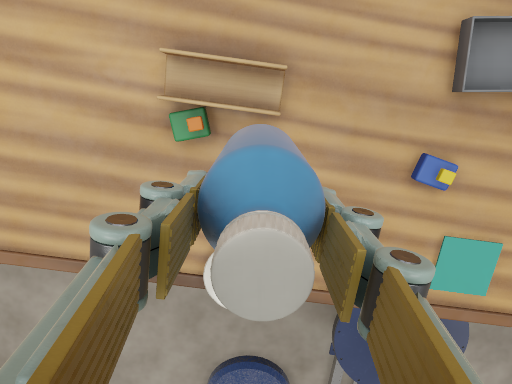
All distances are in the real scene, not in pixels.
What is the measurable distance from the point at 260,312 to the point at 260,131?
0.141 m

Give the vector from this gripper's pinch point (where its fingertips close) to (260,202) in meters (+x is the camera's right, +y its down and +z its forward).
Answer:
(0.000, -0.010, -0.059)

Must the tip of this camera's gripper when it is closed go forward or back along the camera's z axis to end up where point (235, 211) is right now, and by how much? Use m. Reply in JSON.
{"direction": "back", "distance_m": 0.057}

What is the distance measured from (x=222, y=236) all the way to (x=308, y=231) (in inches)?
1.96

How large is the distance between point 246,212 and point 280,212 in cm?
1.3

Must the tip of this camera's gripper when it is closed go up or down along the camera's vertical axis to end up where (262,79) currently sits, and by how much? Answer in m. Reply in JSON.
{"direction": "up", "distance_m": 0.165}

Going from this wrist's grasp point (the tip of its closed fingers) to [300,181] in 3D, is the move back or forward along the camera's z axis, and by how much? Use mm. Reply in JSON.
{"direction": "back", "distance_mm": 41}

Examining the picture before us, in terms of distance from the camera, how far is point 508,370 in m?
1.627

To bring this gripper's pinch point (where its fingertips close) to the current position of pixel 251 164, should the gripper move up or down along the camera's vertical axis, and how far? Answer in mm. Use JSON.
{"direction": "up", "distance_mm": 26}

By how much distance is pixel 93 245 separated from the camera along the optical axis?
119 millimetres

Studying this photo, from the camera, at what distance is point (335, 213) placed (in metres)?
0.171

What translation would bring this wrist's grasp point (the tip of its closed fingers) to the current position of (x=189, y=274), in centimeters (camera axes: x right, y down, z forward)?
(-10.6, 11.6, 35.2)

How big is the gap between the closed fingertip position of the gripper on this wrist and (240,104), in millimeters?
311

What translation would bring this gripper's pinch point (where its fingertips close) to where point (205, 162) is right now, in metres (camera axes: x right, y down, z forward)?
(-0.075, -0.057, 0.310)

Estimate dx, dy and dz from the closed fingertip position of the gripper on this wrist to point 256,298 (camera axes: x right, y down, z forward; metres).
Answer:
(-0.001, 0.021, -0.085)

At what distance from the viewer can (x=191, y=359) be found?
1630 millimetres

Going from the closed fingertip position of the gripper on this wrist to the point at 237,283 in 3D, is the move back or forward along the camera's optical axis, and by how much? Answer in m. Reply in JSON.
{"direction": "back", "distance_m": 0.086}

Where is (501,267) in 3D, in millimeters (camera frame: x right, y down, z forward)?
(383, 118, 549)

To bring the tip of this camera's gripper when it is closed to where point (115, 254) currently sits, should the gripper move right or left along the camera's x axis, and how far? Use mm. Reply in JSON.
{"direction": "left", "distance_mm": 43}

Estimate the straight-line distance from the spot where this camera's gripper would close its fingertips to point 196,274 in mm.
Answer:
385
